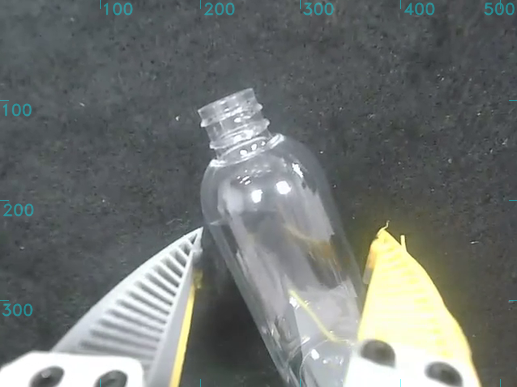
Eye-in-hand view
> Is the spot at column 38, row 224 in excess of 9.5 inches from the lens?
nope
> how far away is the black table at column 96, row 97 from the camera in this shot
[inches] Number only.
4.8
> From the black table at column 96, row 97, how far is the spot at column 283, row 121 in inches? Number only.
2.6
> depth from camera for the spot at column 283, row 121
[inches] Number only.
5.3
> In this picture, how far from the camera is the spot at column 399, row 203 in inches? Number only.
6.0
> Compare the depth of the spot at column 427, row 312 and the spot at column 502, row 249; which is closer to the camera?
spot at column 427, row 312
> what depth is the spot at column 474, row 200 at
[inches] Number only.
6.2
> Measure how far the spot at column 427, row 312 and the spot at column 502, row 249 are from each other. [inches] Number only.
3.8
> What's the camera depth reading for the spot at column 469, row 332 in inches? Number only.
6.9
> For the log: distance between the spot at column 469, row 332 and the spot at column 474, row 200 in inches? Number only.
2.6
